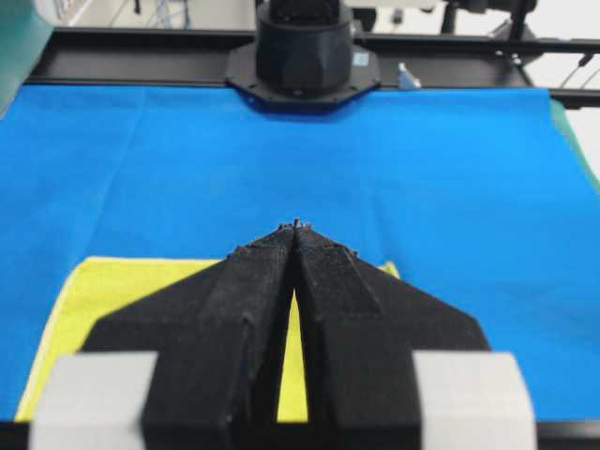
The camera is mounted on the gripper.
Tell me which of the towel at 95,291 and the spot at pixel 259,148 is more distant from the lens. spot at pixel 259,148
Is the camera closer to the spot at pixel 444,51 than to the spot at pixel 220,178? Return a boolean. False
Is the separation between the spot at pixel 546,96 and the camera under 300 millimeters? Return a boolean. False
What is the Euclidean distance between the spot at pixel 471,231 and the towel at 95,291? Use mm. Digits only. 344
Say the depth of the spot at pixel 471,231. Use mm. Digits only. 570
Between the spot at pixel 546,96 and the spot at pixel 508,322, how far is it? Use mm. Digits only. 415
